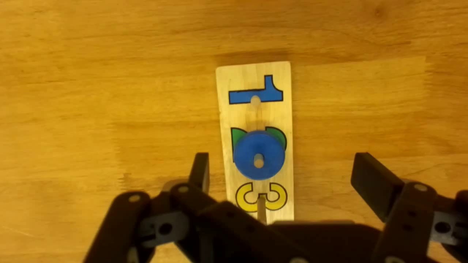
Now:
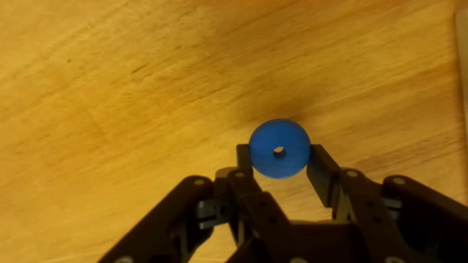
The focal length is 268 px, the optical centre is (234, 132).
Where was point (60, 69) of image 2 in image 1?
out of view
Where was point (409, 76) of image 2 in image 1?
[203, 120]
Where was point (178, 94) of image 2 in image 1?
[19, 74]
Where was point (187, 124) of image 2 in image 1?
[21, 101]
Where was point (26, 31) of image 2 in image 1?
out of view
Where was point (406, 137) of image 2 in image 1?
hidden
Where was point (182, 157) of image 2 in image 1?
[12, 130]
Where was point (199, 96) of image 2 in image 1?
[37, 81]
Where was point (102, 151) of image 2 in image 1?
out of view
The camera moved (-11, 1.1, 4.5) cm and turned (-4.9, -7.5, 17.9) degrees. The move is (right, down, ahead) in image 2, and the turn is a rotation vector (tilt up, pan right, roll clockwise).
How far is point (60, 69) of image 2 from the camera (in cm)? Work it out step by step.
Same point in image 1: out of view, so can't triangulate
Estimated depth ≈ 18.6 cm
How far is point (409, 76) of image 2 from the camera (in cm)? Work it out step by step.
Same point in image 1: (203, 120)
Lens distortion: small
Without the rotation = (203, 120) rotated by (4.9, 7.5, -17.9) degrees = (232, 102)
Shift in x = 232 - 409 = -177 px
Pixels from centre = 232 - 234 = -2 px
Depth = (focal length · move right - pixels from centre · move ahead) / shift = (268 · (-11) - (-2) · 4.5) / (-177) = (-2948 - (-9)) / (-177) = -2939 / (-177) = 16.6 cm
